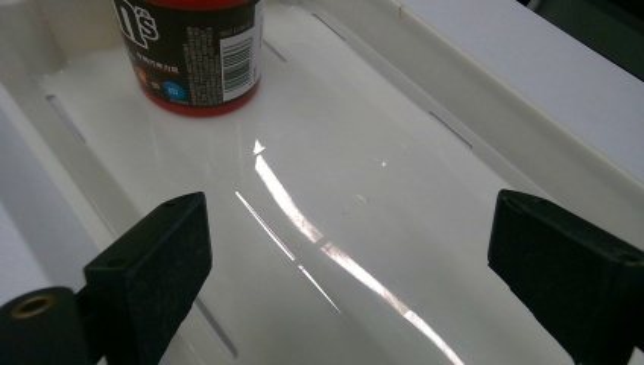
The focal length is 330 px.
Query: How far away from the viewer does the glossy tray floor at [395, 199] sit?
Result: 17.4 centimetres.
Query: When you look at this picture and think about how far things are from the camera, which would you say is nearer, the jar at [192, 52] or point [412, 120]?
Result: The jar at [192, 52].
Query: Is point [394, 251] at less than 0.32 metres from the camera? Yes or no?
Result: Yes.
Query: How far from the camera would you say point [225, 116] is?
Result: 17.7 centimetres.
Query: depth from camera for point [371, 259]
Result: 15.3 centimetres.
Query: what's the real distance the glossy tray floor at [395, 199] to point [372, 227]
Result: 2.2 centimetres.
